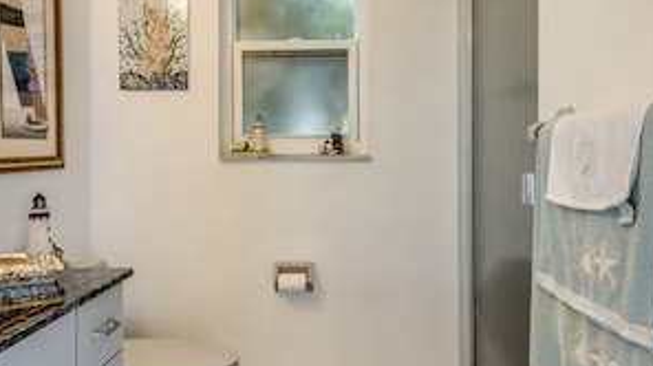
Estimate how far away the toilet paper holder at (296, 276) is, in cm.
221.5
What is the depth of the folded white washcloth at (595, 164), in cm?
89.2
